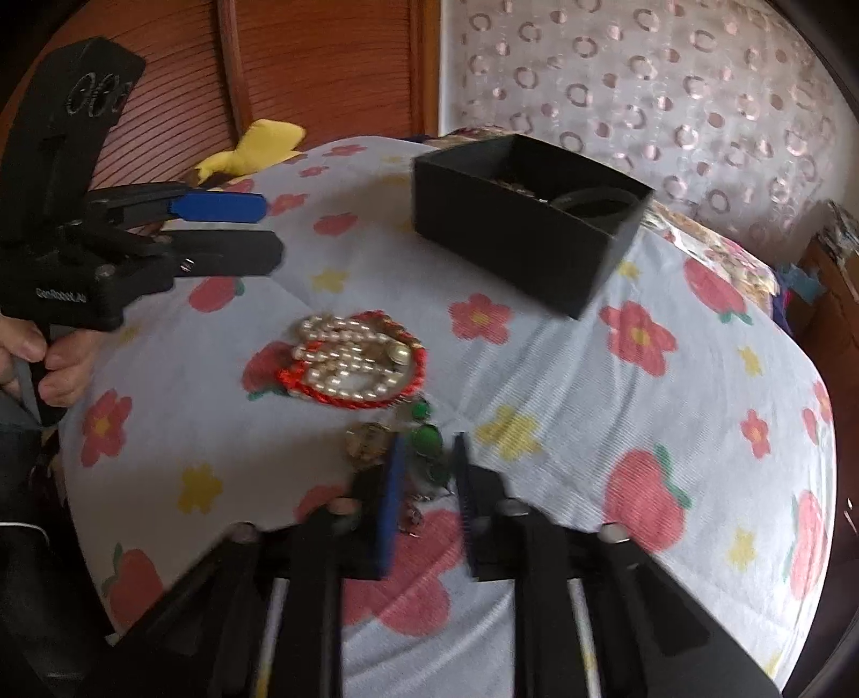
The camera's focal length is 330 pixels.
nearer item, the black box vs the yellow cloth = The black box
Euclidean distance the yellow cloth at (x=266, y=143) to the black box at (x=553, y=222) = 0.63 meters
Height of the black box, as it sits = 0.06 meters
